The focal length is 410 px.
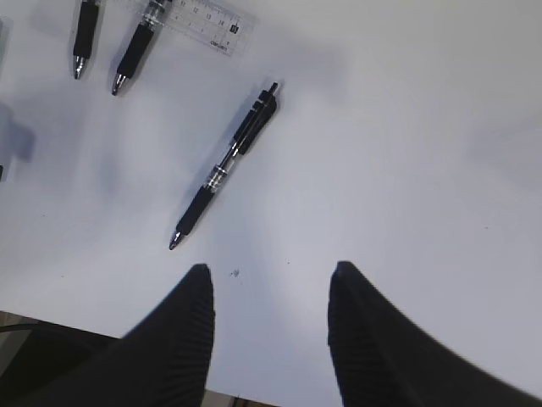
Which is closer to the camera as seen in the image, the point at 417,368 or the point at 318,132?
the point at 417,368

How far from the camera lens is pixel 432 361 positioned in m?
0.071

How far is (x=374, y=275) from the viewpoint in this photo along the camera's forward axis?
12.74 inches

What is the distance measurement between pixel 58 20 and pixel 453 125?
0.301 meters

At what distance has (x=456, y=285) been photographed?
1.062 feet

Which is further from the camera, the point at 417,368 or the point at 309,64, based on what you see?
the point at 309,64

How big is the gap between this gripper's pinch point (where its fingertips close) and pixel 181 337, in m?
0.043

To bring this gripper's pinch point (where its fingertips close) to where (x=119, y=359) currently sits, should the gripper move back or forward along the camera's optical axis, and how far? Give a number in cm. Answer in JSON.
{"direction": "back", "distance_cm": 4.9}

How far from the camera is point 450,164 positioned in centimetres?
31.5

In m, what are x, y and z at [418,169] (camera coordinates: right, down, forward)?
(0.111, -0.014, 0.316)

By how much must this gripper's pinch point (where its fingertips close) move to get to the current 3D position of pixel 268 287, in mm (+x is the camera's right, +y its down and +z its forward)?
(-2, 53, 204)

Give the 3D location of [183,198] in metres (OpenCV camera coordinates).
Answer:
(-0.068, 0.009, 0.319)

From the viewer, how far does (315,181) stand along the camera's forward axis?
317 mm

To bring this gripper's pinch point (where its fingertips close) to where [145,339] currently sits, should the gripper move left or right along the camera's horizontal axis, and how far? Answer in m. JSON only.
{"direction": "left", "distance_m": 0.023}

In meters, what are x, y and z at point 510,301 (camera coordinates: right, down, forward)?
(0.184, 0.088, 0.325)

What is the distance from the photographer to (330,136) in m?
0.314

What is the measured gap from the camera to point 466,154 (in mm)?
314

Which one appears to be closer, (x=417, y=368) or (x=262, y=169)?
(x=417, y=368)

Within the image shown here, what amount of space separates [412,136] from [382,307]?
9.67 inches

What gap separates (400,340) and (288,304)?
10.12 inches

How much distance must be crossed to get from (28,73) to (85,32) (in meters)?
0.055

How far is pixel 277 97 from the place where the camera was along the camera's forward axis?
311mm

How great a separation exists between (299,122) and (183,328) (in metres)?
0.245

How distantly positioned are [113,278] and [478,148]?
29.6 centimetres

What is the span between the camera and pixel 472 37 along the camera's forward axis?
306mm
